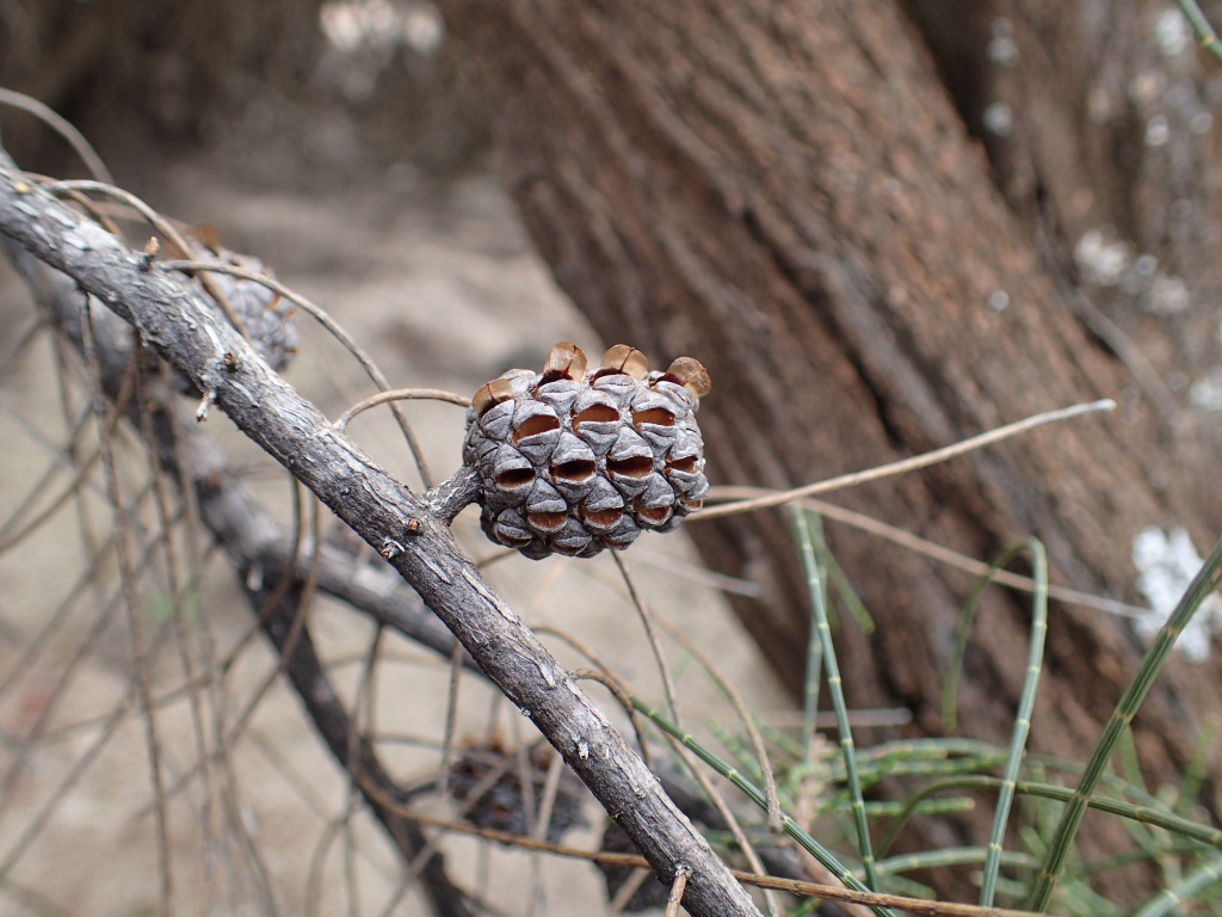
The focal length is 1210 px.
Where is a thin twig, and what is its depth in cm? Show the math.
Pixel: (894, 468)
Opposite edges: (692, 516), (1114, 402)
Apparent size = sqrt((1114 - 692)^2 + (516 - 402)^2) = 437 px
Real size ≈ 4.6 cm
Depth = focal length * real size / apparent size = 1210 * 4.6 / 437 = 12.7 cm
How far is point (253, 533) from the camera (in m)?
0.149
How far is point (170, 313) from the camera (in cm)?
10.6
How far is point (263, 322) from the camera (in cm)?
12.8
